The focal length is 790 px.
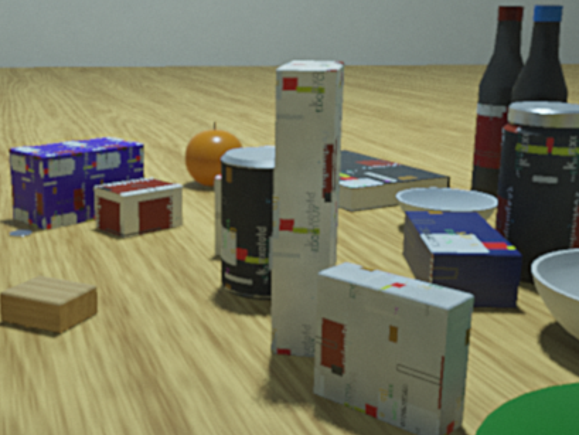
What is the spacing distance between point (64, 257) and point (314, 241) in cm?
30.9

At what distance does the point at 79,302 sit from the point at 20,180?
1.002 ft

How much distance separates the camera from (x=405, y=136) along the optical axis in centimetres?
149.0

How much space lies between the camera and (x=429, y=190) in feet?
2.871

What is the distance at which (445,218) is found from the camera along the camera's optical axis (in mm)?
705

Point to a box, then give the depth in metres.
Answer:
(138, 207), 0.778 metres

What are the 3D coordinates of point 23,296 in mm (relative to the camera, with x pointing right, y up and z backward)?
(-186, -55, -546)

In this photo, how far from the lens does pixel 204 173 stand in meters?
0.986

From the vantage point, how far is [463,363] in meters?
0.421

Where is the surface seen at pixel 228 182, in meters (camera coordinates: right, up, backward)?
(-0.047, 0.027, -0.603)

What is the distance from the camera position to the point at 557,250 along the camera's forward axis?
656mm

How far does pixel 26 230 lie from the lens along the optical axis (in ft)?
2.583

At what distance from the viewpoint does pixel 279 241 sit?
0.498m
